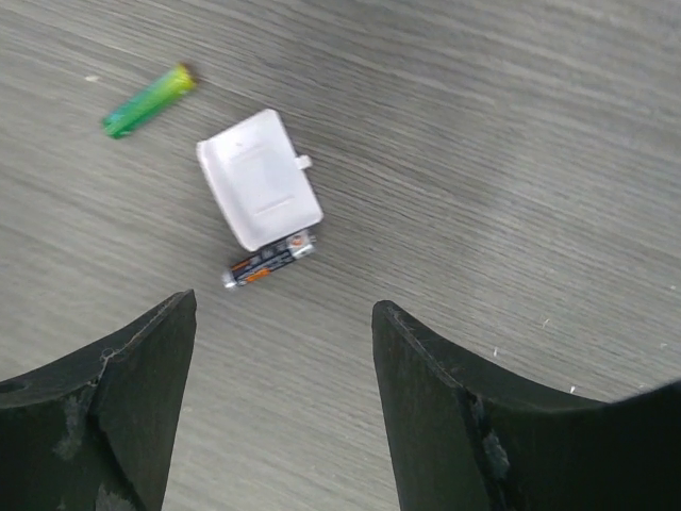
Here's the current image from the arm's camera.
Width across the white battery cover, please. (in centimetres) Say it as you would aloud. Answer: Four centimetres
How much distance lies between the green battery located at (148,101) and the white battery cover located at (260,179), point to point? (in centimetres) Say it as you would aloud. Answer: Five centimetres
